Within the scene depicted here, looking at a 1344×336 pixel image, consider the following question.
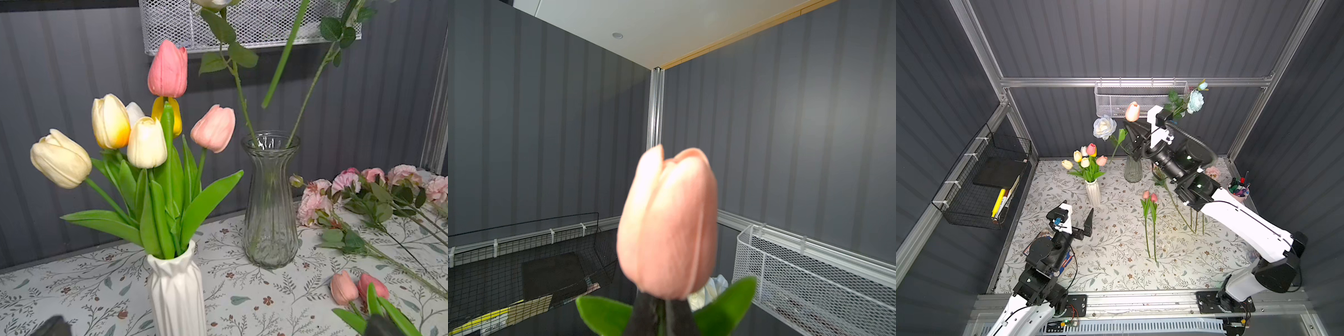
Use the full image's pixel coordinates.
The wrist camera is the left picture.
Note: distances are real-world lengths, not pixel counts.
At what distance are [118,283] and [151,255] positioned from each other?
0.272 metres

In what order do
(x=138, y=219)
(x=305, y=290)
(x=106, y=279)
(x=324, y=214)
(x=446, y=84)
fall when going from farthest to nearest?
1. (x=446, y=84)
2. (x=324, y=214)
3. (x=106, y=279)
4. (x=305, y=290)
5. (x=138, y=219)

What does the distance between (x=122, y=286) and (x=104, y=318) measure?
64 mm

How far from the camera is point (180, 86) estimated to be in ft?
0.867

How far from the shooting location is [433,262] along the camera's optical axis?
0.539m

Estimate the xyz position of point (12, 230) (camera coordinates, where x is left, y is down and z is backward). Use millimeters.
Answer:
(417, 114, -579)

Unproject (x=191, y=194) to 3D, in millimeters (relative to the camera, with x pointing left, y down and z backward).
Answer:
(35, 25, -308)

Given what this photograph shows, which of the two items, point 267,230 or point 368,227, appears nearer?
point 267,230

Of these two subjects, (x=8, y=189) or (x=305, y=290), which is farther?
(x=8, y=189)

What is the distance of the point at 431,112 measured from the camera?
2.790ft

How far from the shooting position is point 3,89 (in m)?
0.495

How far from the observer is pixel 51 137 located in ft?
0.734

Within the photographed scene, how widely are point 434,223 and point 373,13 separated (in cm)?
39.4

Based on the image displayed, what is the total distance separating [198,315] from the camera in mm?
332

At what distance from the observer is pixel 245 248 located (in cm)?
55.9

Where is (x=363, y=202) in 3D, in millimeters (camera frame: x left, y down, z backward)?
(-300, 70, -665)

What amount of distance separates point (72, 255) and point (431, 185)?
2.546 ft

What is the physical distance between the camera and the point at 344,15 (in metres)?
0.463

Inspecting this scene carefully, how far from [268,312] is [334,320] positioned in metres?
0.094

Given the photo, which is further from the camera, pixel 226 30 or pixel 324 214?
pixel 324 214

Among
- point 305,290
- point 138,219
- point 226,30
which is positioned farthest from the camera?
point 305,290

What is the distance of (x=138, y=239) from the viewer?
0.954 feet

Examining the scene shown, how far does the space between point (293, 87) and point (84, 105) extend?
439 millimetres
